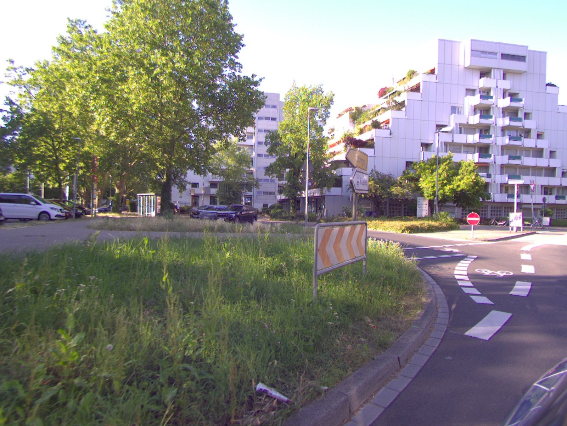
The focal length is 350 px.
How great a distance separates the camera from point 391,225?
23.0 m

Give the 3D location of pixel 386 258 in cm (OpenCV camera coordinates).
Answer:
(220, 93, 770)

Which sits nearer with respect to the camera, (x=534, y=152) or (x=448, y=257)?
(x=448, y=257)

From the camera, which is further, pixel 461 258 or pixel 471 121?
pixel 471 121

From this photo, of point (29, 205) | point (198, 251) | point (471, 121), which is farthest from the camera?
point (471, 121)

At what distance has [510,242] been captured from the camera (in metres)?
15.4

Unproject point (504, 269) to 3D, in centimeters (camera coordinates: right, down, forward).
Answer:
(525, 130, 872)

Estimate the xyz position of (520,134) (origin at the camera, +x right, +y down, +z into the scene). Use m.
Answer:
(34.95, -11.11, 54.12)

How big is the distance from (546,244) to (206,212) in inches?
831

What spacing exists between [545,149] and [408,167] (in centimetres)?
2499

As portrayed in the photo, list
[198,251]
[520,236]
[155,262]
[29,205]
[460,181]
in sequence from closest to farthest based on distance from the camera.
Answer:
1. [155,262]
2. [198,251]
3. [520,236]
4. [29,205]
5. [460,181]

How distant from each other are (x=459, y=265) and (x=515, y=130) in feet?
191

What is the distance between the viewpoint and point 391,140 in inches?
2013

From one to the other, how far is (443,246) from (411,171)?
38.1 m

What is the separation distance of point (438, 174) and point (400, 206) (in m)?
9.55

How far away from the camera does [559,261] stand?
34.3 ft

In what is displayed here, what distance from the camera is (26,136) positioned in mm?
26830

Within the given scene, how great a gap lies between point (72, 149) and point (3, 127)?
231 inches

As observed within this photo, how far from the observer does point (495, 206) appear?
55686 mm

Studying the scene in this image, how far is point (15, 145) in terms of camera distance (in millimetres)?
28923

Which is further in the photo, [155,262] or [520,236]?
[520,236]

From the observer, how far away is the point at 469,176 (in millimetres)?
42139

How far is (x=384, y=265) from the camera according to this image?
23.6 ft
